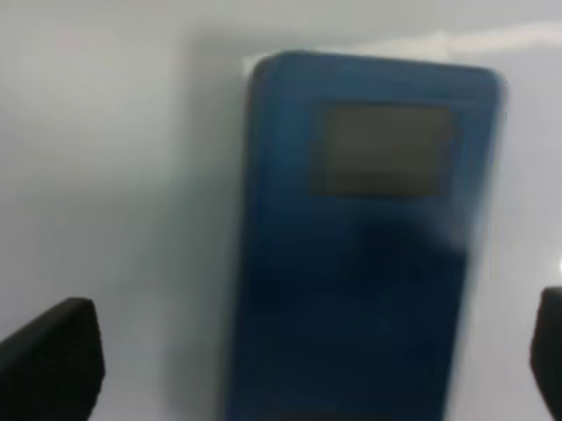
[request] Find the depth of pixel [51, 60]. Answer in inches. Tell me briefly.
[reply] The camera is 7.0 inches from pixel [51, 60].
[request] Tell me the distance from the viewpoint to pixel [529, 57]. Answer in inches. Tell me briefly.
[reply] About 7.4 inches.
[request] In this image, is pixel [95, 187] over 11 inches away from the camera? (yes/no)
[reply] no
